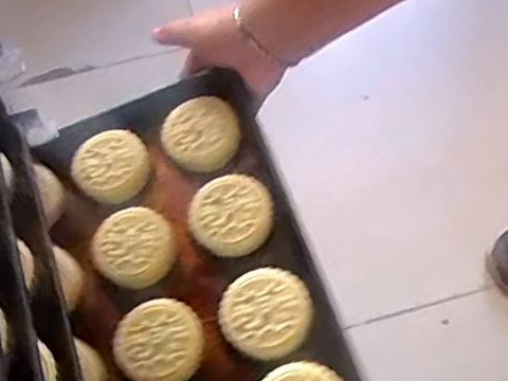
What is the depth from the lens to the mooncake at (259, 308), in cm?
54.3
